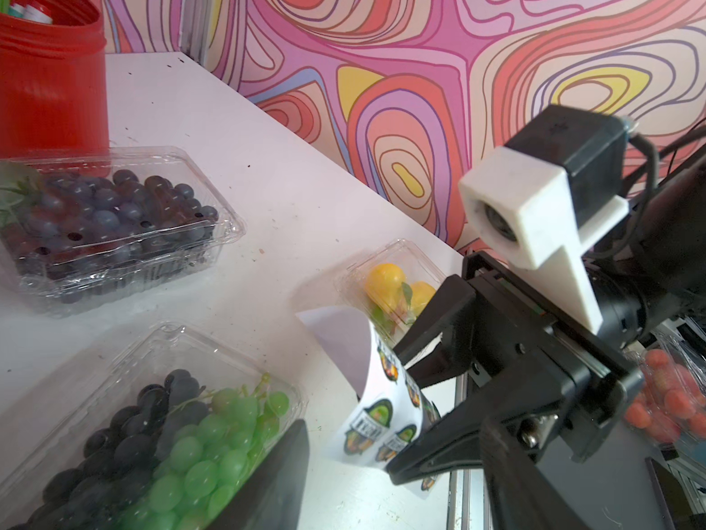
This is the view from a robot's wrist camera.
Should the gripper move to the right or to the left in order to line up with the large grape box at pixel (88, 228)? Answer: Left.
Is it true that advancing the gripper 30 cm would make its fingertips undershoot the large grape box at pixel (88, 228)? (yes/no) Answer: No.
